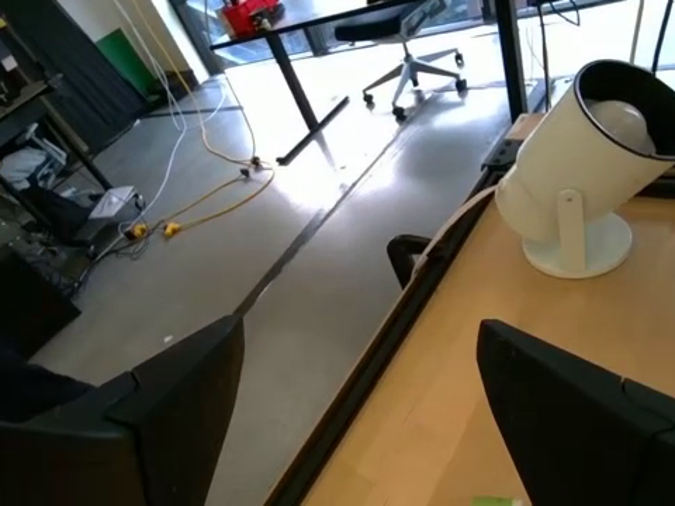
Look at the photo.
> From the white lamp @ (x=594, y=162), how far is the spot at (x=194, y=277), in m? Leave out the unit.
2.18
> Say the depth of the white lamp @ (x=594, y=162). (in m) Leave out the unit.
0.38
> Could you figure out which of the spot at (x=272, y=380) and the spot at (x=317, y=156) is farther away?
spot at (x=317, y=156)
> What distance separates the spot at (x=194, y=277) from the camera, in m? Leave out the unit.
2.33
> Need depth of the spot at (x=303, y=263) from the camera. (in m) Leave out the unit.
2.09
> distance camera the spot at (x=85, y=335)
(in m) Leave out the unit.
2.32
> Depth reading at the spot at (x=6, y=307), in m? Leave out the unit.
2.23
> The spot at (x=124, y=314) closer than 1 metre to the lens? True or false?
false
